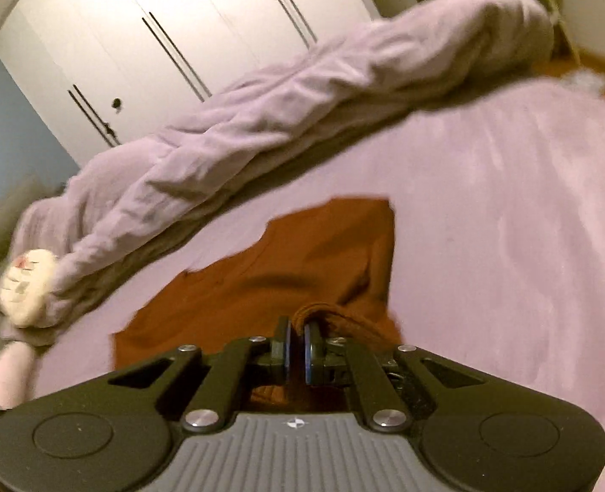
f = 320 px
Query: Can you measure the point at (x=50, y=148) to the point at (x=332, y=214), in centimeters? Roughly is fine.
Result: about 259 cm
Query: Please estimate how far the point at (x=168, y=145) lies from the point at (x=118, y=60). Use centimeters. Roughly is fine.
Result: about 138 cm
Query: What depth would a depth sensor at the camera report for the point at (x=50, y=148), in centimeters? Roughly is fine.
Result: about 183 cm
Query: I'm trying to figure out if the point at (x=168, y=145) or the point at (x=79, y=176) is closer to the camera. Which?
Result: the point at (x=79, y=176)
Query: I'm wondering how far the point at (x=79, y=176) is from the point at (x=193, y=314). Use centimeters. Roughly is fine.
Result: about 73 cm
